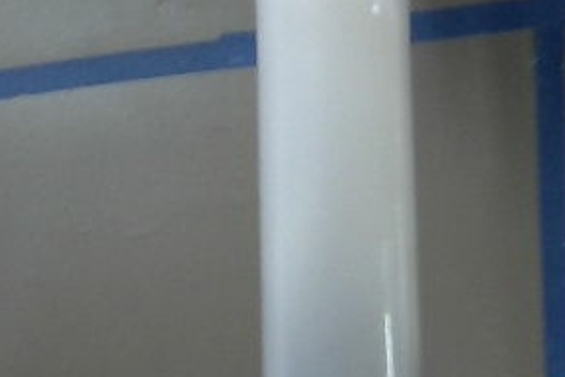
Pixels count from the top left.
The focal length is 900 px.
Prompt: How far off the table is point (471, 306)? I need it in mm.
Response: about 0 millimeters

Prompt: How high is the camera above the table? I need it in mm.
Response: about 279 millimeters

